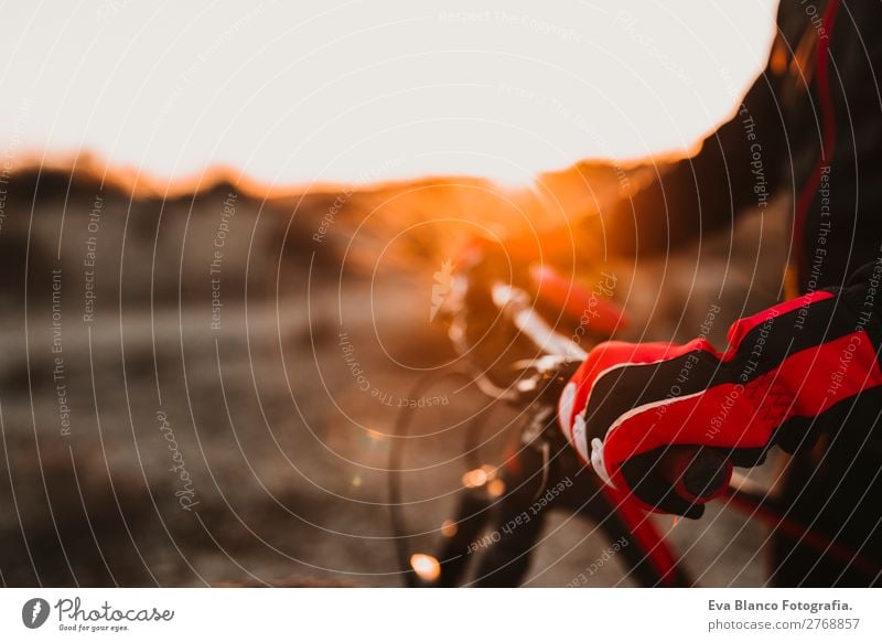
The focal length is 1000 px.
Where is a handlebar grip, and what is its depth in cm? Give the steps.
Position in the image: (696, 473)
Edges: (659, 463), (728, 481)
Size in pixels = sqrt((728 - 659)^2 + (481 - 463)^2) = 71 px
True size: about 3.3 cm
Distance from the camera = focal length * true size / size in pixels = 1000 * 3.3 / 71 = 46.5 cm
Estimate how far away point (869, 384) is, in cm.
47.8
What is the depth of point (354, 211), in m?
0.489
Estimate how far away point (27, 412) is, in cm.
48.7
